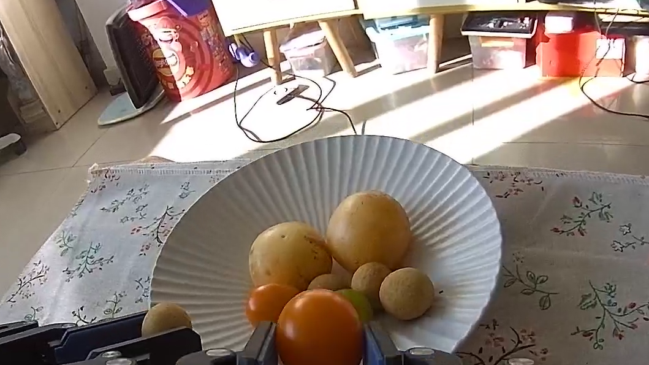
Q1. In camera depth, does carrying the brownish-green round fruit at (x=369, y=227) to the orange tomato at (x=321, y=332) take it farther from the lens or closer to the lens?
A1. Closer

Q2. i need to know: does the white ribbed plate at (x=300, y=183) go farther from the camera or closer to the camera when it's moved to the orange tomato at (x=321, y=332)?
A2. Closer

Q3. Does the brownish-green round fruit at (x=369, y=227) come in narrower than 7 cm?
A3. Yes

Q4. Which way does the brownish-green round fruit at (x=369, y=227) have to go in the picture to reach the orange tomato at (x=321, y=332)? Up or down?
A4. Down

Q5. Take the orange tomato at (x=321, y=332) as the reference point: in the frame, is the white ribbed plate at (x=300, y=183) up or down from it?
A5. Up

